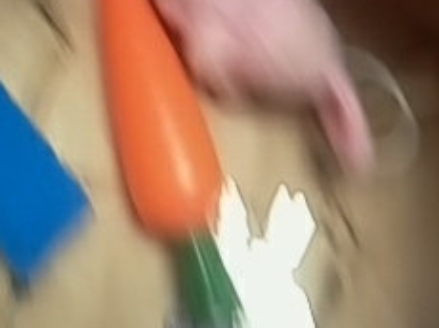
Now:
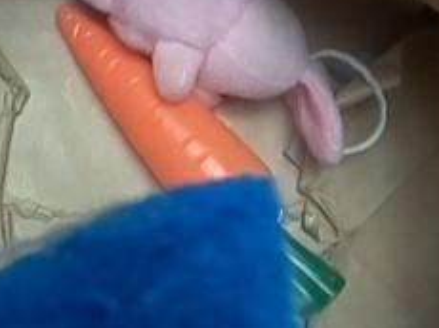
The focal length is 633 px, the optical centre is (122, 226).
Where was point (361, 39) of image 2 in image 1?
[394, 50]
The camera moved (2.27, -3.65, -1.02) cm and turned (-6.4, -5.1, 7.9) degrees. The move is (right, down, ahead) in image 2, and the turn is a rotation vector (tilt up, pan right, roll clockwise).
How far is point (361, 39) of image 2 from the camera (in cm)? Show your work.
Match in image 1: (394, 50)
Lens distortion: too large to triangulate
Depth ≈ 21.4 cm
